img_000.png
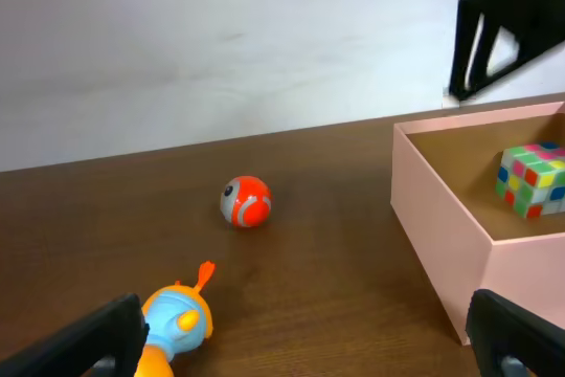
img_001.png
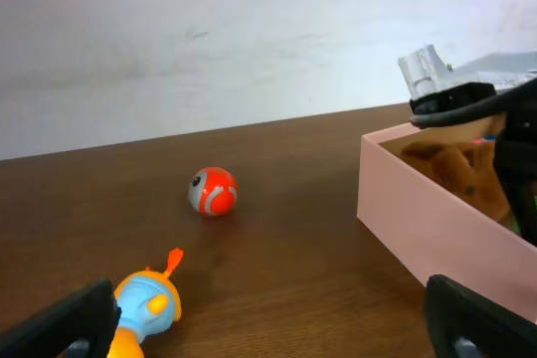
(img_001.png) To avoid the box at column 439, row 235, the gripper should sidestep left.
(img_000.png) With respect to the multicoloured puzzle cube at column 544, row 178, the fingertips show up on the left side of the frame.
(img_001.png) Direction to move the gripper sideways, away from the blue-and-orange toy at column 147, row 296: right.
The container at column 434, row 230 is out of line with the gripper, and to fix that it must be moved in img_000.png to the left.
